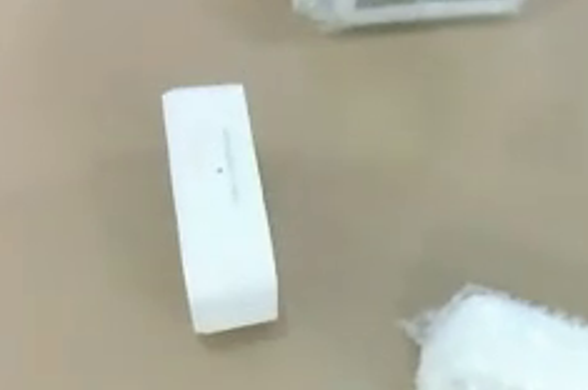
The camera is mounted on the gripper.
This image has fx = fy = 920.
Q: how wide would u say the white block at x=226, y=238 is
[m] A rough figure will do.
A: 0.05 meters
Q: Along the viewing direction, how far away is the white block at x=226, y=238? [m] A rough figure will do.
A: 0.46 meters
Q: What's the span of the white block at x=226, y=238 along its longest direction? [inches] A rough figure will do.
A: 5 inches
